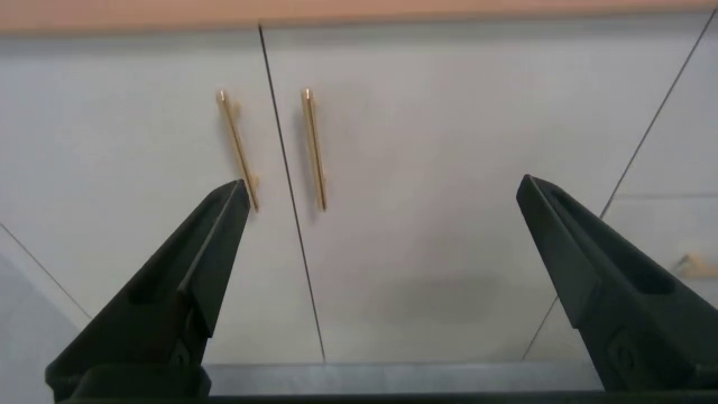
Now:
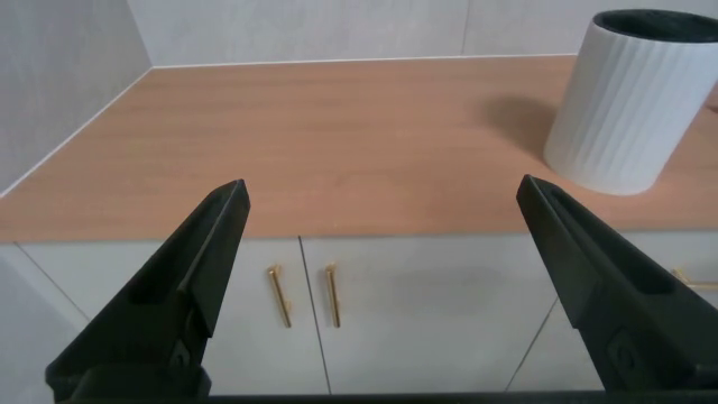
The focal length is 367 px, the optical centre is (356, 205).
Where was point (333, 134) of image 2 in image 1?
out of view
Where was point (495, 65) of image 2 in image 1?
out of view
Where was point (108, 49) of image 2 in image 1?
out of view
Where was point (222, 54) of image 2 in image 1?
out of view
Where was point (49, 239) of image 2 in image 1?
out of view
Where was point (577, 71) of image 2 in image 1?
out of view
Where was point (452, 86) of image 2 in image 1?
out of view
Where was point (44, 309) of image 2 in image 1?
out of view
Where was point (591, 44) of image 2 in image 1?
out of view
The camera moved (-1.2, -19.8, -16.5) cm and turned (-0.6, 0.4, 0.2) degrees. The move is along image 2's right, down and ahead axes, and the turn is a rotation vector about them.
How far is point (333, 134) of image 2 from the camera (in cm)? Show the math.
In image 1: out of view, so can't triangulate
Depth by eye ~ 61.9 cm
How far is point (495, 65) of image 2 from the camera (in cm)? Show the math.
In image 1: out of view, so can't triangulate
Depth by eye ~ 86.8 cm
